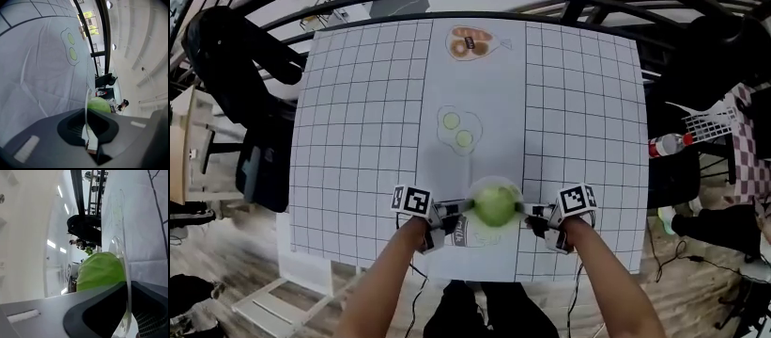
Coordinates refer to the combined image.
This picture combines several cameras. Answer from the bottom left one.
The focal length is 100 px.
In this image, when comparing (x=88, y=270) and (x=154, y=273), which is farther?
(x=88, y=270)

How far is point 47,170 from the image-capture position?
121.86 inches

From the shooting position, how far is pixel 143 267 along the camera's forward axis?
0.436ft

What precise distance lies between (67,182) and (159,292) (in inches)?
224.65

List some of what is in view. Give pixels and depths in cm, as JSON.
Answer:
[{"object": "vegetable", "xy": [96, 271], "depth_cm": 13.0}]

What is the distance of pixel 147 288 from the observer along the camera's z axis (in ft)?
0.26

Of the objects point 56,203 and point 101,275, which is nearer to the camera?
point 101,275

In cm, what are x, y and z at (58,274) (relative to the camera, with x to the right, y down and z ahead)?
(-121.8, 95.3, 509.9)

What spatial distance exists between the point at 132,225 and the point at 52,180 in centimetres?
405.8

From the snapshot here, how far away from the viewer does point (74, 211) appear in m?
5.27

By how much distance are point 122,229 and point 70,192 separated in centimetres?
568.6

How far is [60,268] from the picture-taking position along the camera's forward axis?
5.26 metres

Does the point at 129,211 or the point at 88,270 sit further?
the point at 129,211

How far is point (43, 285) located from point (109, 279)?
3221mm

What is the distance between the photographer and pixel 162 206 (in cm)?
7.5

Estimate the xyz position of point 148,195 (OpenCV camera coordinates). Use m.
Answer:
(0.083, -0.080, 0.100)

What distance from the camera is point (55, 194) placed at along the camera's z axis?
319.9 centimetres

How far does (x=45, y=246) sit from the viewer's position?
3.10m
